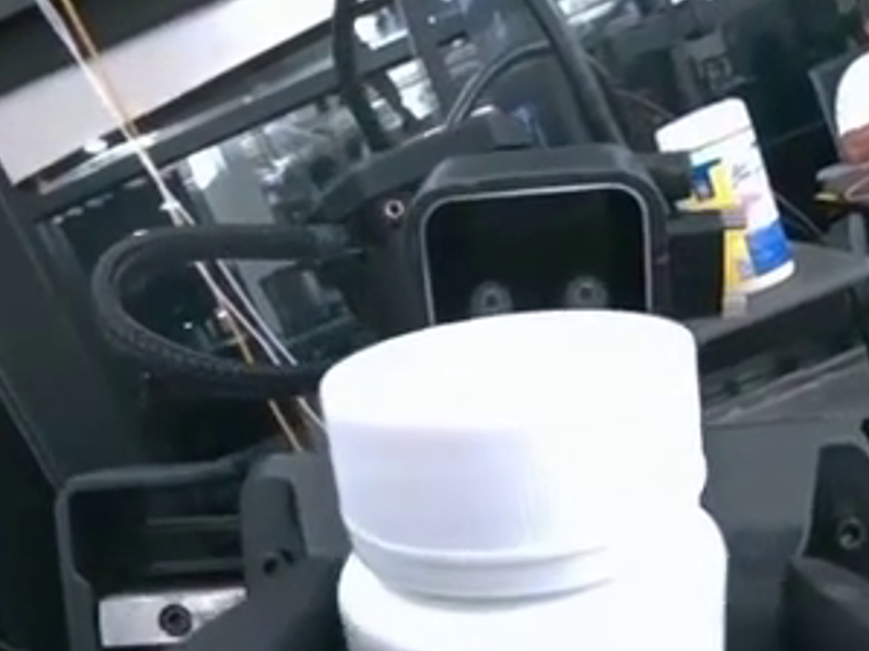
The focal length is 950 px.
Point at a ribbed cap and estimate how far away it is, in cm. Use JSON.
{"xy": [518, 417], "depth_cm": 7.3}
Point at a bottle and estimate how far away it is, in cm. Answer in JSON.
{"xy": [533, 576], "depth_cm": 7.7}
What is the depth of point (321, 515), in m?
0.14
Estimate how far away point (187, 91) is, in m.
3.12
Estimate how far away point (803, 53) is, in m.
3.26
